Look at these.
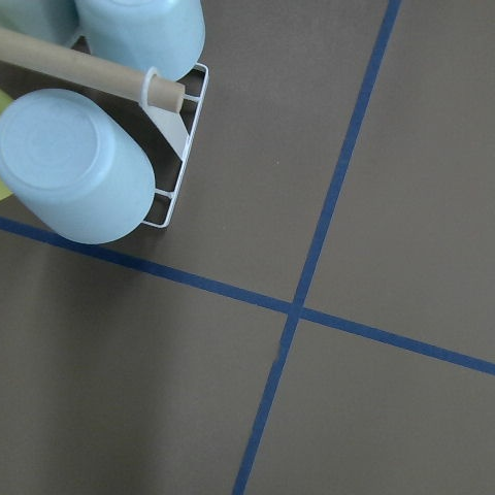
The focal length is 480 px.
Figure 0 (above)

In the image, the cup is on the left.
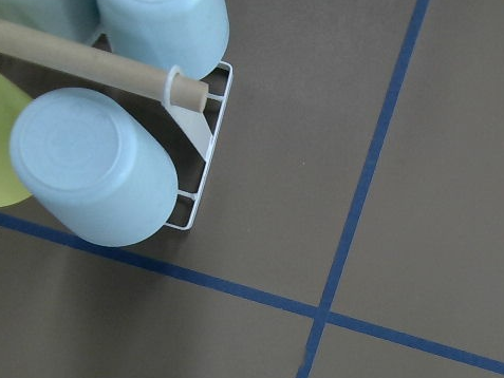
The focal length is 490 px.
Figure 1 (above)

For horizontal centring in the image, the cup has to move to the right.
